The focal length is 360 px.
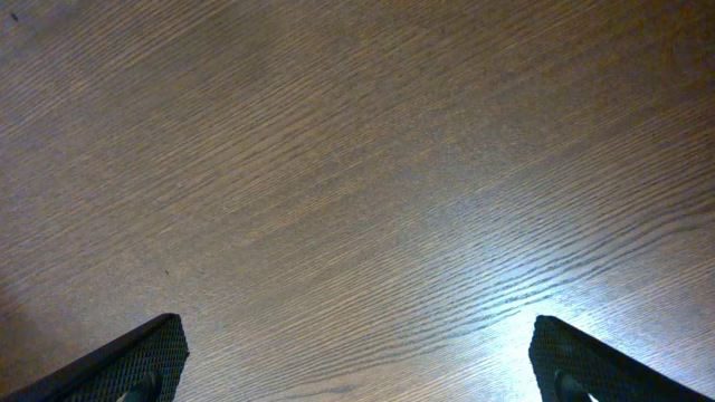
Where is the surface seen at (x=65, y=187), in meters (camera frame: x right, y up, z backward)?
(-0.200, 0.009, -0.248)

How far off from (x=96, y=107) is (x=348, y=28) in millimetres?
174

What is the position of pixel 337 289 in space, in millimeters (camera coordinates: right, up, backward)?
(-12, -64, -258)

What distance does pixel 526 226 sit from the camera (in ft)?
0.810

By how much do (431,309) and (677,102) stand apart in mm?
210

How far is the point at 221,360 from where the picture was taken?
0.269 m

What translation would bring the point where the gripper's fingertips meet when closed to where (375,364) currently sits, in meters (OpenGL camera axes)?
(0.016, -0.087, -0.172)

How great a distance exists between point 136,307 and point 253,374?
9.9 cm

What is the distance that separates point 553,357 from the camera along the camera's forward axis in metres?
0.084

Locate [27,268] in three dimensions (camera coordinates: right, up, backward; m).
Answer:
(-0.236, -0.050, -0.259)

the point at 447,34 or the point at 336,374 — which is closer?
the point at 447,34

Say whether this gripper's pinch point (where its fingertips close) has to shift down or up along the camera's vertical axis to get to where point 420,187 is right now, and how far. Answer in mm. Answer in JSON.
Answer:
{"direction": "up", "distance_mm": 43}

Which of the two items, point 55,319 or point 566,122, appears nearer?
point 566,122

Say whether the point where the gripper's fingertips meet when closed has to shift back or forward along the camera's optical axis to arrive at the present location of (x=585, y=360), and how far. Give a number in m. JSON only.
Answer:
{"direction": "back", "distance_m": 0.022}

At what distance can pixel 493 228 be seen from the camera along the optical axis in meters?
0.248

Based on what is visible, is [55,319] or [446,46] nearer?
[446,46]

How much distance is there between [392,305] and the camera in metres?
0.259

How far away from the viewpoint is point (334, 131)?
23.9cm

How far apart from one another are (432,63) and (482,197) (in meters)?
0.094

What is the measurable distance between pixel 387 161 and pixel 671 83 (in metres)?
0.187

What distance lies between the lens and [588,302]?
0.255 meters

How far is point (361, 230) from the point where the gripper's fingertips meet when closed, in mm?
156

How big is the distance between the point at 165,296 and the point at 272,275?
0.080 meters

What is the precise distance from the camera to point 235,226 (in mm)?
252

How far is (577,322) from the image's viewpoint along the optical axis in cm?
25.8
